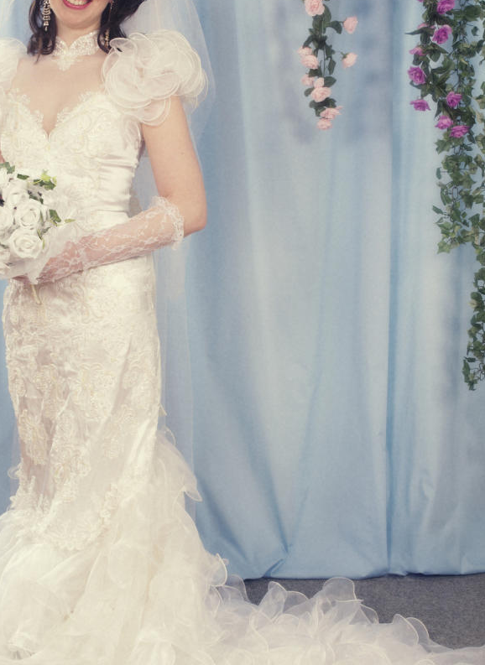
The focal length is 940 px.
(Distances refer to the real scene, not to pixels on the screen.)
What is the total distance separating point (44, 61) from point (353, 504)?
2.05m

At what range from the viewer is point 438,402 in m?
3.72

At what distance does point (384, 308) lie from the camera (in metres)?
3.67

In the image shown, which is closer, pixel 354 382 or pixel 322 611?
pixel 322 611

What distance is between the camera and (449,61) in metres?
3.38

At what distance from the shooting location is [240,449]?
3.66 m

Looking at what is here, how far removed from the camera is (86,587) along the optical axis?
245cm

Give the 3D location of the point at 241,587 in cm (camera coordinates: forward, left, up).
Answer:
(312, 0, -86)

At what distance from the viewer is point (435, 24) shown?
336 centimetres

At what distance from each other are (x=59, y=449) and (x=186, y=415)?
566mm

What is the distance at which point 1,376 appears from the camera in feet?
11.8

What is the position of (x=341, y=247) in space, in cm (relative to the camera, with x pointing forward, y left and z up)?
(367, -39, 33)

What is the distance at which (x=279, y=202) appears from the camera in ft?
11.9

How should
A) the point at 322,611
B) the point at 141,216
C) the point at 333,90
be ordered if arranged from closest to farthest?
the point at 141,216 < the point at 322,611 < the point at 333,90

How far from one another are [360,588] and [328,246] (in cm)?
133

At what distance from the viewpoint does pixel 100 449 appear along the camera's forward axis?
2500 mm

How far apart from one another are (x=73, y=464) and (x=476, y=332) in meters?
1.73

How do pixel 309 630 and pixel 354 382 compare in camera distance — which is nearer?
pixel 309 630

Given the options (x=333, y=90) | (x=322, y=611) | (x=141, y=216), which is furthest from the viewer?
(x=333, y=90)

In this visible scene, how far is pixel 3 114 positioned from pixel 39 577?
1284mm

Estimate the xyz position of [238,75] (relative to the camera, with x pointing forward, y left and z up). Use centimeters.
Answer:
(352, 1, 95)

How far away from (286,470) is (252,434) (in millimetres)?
198

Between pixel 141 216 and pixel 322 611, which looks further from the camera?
pixel 322 611
